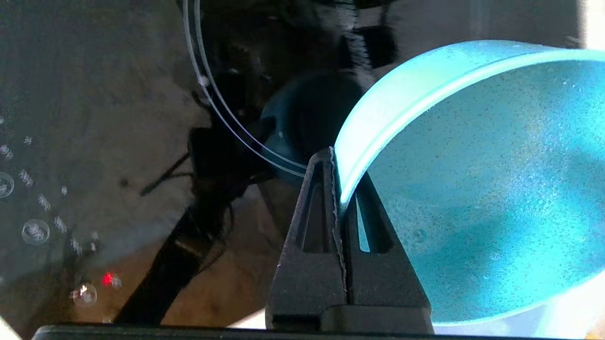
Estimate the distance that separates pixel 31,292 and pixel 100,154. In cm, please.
roughly 9.8 cm
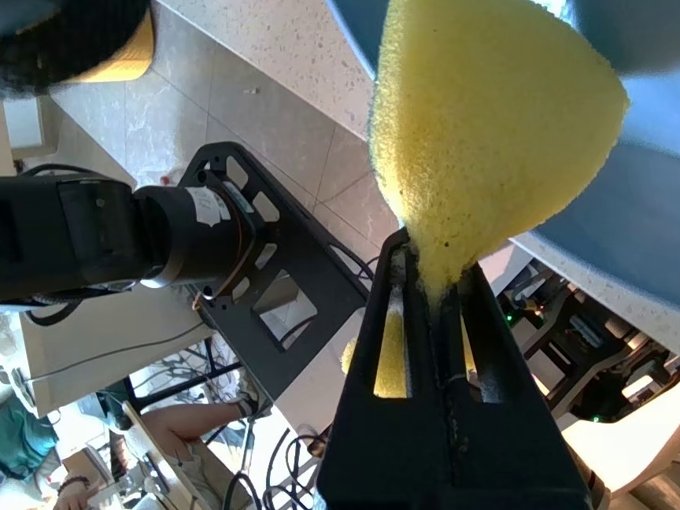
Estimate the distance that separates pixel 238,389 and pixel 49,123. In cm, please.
roughly 201.4 cm
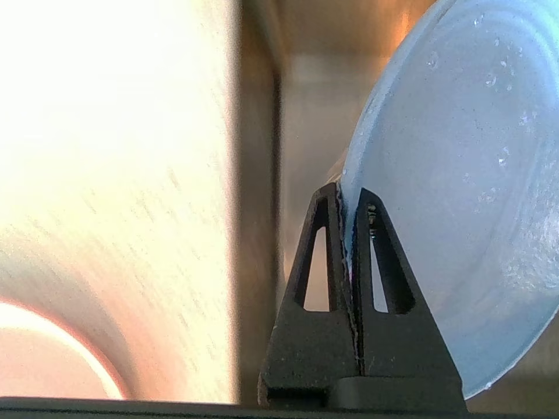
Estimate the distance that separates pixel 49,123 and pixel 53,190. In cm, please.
roughly 4.3 cm
